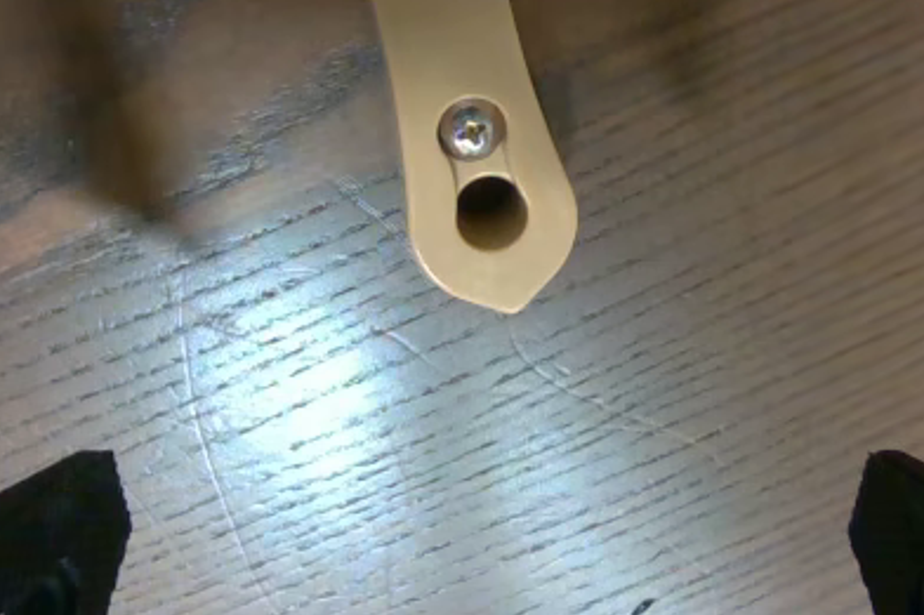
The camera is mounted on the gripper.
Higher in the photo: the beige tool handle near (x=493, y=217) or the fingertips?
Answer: the beige tool handle near (x=493, y=217)
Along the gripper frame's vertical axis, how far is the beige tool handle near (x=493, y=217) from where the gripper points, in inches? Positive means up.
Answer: 1.0
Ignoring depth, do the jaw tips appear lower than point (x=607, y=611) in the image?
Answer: no
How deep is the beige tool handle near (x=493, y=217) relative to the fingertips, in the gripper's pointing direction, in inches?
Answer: 1.3
